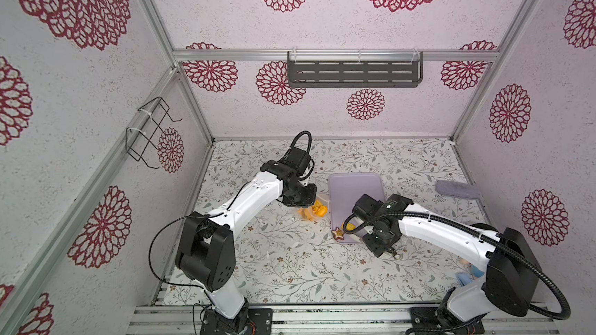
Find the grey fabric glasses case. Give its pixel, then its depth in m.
(453, 188), 1.020 m
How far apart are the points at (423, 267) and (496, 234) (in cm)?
45.2
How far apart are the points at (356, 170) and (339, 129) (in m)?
0.242
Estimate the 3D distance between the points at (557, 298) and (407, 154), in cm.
84.0
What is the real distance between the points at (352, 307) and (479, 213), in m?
0.599
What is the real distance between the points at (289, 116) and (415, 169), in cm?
60.8
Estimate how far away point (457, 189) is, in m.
1.019
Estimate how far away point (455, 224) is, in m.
0.505
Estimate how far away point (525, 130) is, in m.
0.872
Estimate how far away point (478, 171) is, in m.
1.131
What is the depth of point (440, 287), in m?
0.823
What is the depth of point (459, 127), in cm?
121.4
